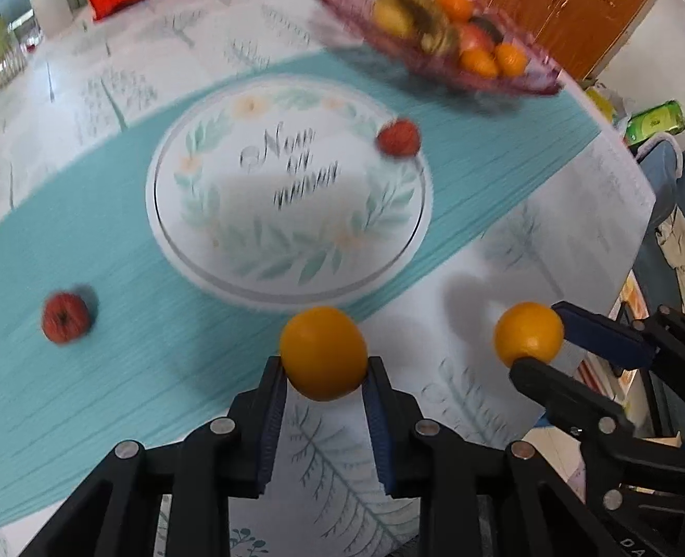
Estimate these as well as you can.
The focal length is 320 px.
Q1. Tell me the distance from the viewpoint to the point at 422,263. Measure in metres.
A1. approximately 0.201 m

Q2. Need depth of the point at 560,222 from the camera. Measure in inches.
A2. approximately 9.6 in

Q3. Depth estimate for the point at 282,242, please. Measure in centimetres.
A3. approximately 18.8 cm

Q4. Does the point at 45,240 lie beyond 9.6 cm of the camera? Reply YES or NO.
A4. YES

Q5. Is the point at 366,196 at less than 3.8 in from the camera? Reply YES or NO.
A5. NO

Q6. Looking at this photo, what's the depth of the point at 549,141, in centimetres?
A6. approximately 28.5 cm

